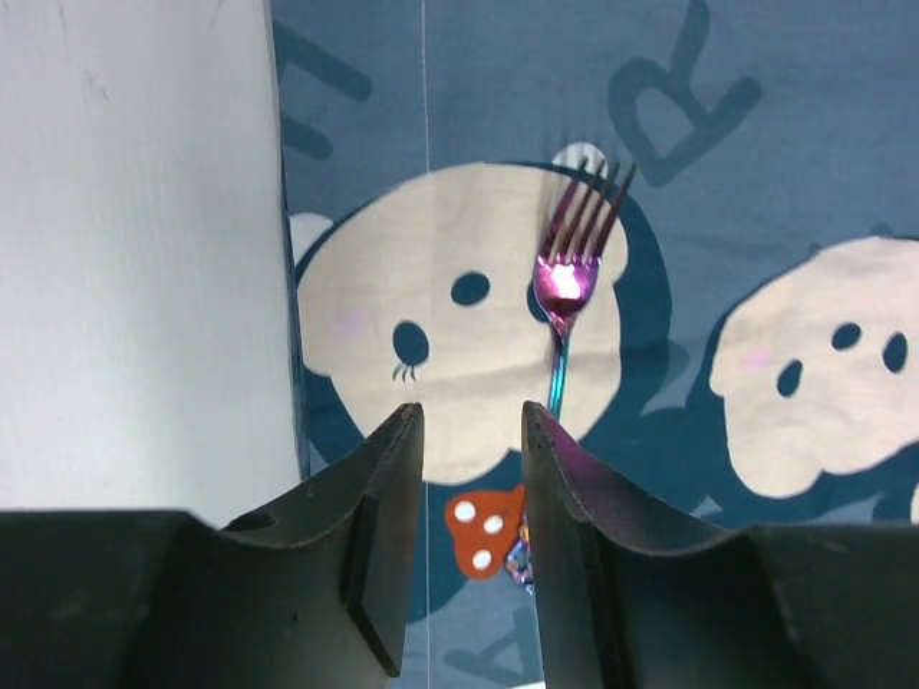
From the tips of the fingers, how far is it to the iridescent purple metal fork located at (566, 266) (centimeters)? Reply in plain English. -> 9.4cm away.
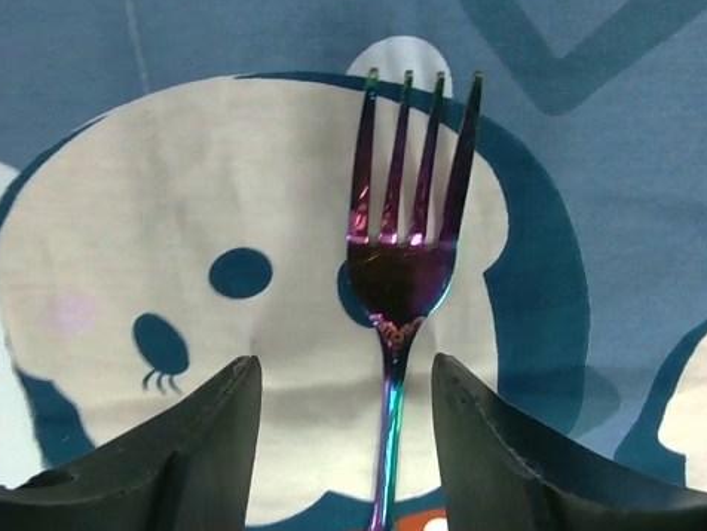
From the tips of the fingers, how far is it to the fork (centimeters)? Reply in plain English. -> 3.0cm away.
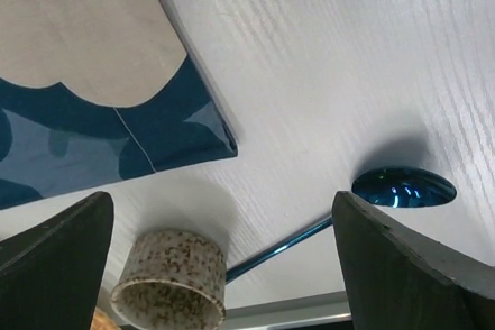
From the tips of the fingers, how far is it to the speckled cup (centimeters)? Reply in plain English. -> 18.8cm away.
